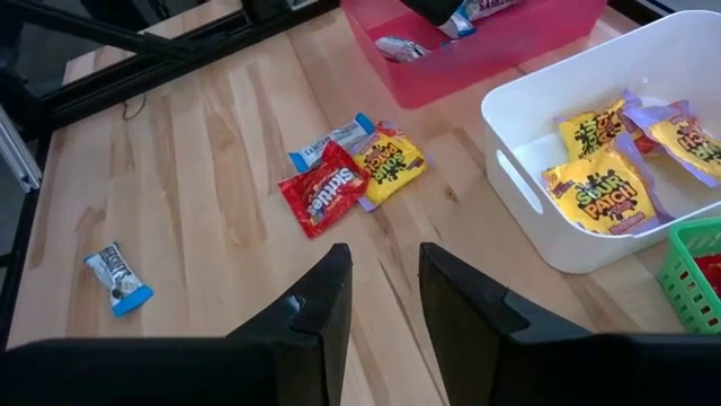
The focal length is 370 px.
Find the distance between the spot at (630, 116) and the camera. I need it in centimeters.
It's roughly 28.8 centimeters from the lens.
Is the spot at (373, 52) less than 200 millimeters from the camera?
No.
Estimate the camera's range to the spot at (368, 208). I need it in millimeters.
Maybe 339 millimeters.
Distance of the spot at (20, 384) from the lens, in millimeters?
Approximately 34 millimeters.
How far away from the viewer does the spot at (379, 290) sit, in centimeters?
Estimated at 29.9 centimeters.
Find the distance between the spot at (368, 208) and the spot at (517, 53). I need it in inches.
That's roughly 9.1 inches.
